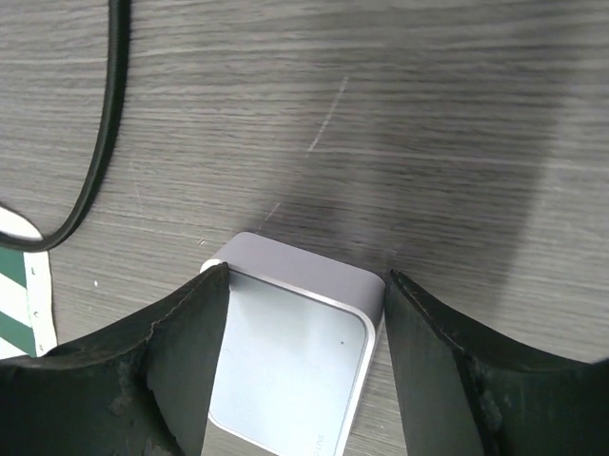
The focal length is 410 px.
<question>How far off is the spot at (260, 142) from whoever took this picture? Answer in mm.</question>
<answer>The spot at (260, 142) sits about 148 mm away.</answer>
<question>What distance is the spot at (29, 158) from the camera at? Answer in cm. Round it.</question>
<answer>Depth: 20 cm.</answer>
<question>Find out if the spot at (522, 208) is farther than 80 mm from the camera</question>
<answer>yes</answer>
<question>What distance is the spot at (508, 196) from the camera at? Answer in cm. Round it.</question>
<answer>Its depth is about 12 cm.</answer>
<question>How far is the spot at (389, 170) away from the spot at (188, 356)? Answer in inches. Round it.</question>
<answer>~3 in</answer>
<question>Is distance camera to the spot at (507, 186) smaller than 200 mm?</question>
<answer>yes</answer>
